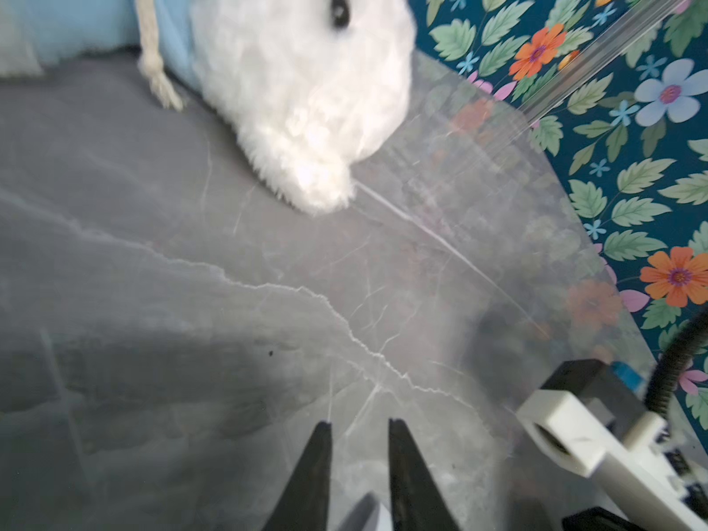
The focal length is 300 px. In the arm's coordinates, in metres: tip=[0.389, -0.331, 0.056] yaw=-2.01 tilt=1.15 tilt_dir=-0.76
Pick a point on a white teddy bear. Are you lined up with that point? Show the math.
White teddy bear: pixel (298, 69)
Going straight down, the gripper lands at: (311, 444)
Gap right in the picture: about -0.048 m
Gap up in the picture: about 0.129 m
Picture right, in the arm's axes = (cos(yaw), sin(yaw)) = (cos(-2.01), sin(-2.01)) = (-0.425, -0.905)
Picture up, in the arm's axes = (-sin(yaw), cos(yaw)) = (0.905, -0.425)
Move = gap right * picture right + gap up * picture up = -0.048 * (-0.425, -0.905) + 0.129 * (0.905, -0.425) = (0.137, -0.011) m
Goal = tip + move = (0.389, -0.331) + (0.137, -0.011) = (0.526, -0.342) m
Length of the move = sqrt(0.137^2 + (-0.011)^2) = 0.137 m
Lined up (within 0.02 m)? 0.137 >= 0.02, so no
